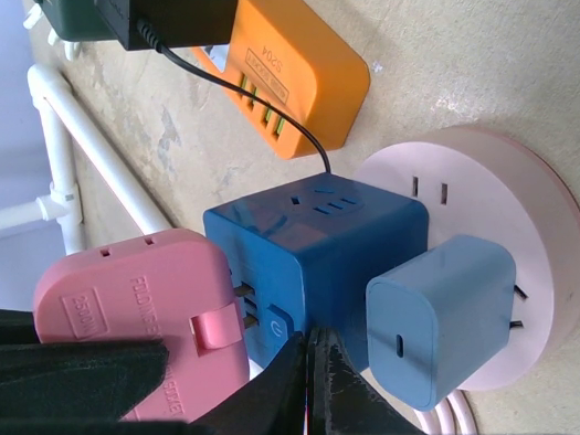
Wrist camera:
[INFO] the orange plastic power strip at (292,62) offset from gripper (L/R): left by 1.3 centimeters
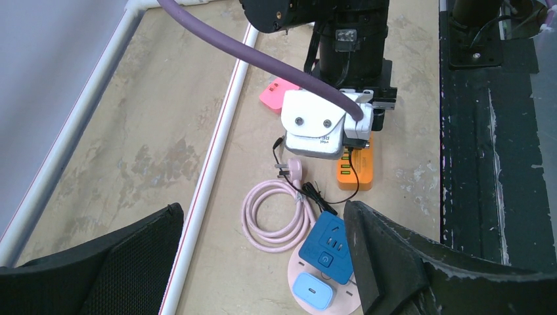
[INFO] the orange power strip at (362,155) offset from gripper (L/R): right by 12.0 centimeters
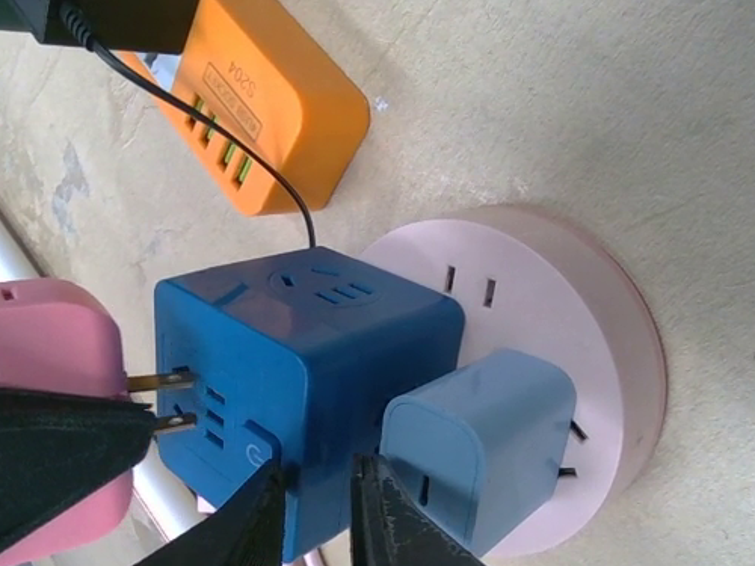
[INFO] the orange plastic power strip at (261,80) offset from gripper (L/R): left by 2.3 centimeters
